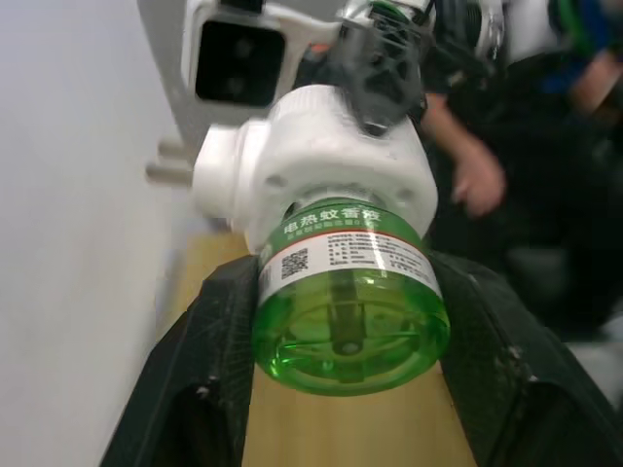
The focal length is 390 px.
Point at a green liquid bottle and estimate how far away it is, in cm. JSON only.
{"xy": [321, 341], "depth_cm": 7.8}
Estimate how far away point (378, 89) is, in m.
0.11
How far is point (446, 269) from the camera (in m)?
0.08
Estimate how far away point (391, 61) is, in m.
0.12
